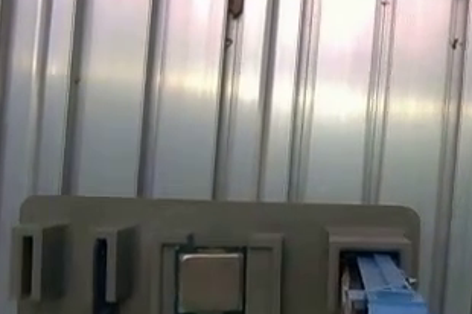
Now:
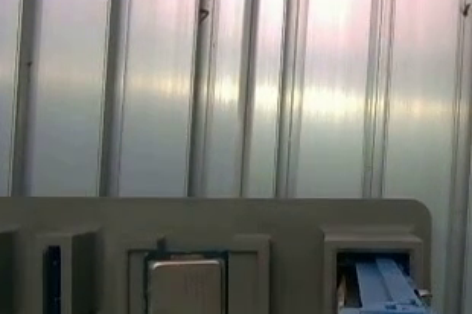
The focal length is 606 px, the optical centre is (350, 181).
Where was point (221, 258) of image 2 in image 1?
[241, 252]
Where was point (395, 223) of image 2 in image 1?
[389, 225]
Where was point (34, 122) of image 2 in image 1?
[81, 132]
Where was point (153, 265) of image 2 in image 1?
[183, 257]
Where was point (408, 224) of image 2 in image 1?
[400, 228]
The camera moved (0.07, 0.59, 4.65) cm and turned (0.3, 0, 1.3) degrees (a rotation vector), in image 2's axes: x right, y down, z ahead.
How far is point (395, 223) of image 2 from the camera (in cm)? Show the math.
In image 1: (389, 225)
Lens distortion: small
Corrected for the turn = (389, 225) rotated by (-0.3, 0, -1.3) degrees = (390, 227)
Disparity in x = 390 − 395 = -5 px, too small to triangulate
Depth ≈ 26.7 cm
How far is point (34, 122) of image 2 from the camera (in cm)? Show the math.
In image 1: (81, 132)
Lens distortion: small
Corrected for the turn = (81, 132) rotated by (-0.3, 0, -1.3) degrees = (80, 141)
Disparity in x = 80 − 34 = 46 px
Pixels from centre = 80 − 350 = -270 px
Depth = (focal length × move right − pixels from centre × move ahead) ÷ disparity = (606 × 0.07 − (-270) × 4.65) ÷ 46 = (42.42 − (-1255.5)) ÷ 46 = 1297.92 ÷ 46 = 28.2 cm
